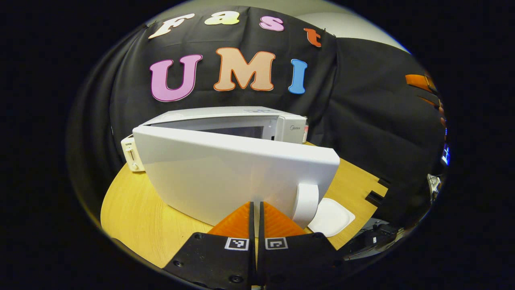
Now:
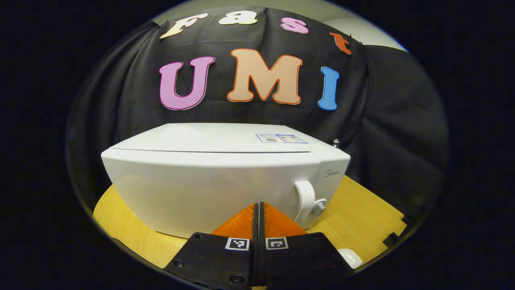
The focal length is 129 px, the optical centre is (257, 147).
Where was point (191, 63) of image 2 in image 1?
[181, 60]
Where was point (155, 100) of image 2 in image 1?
[146, 94]
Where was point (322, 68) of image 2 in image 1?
[292, 60]
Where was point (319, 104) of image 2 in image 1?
[289, 89]
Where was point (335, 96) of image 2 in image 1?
[303, 82]
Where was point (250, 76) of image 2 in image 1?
[232, 70]
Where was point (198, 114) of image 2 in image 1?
[188, 103]
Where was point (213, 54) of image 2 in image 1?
[200, 53]
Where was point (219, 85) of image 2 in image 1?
[206, 79]
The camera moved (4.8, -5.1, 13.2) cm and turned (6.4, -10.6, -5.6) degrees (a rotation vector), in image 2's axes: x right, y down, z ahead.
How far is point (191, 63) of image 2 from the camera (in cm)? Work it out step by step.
In image 1: (181, 60)
Lens distortion: too large to triangulate
Depth ~ 42.3 cm
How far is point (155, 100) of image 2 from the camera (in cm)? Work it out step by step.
In image 1: (146, 94)
Lens distortion: too large to triangulate
Depth ~ 45.1 cm
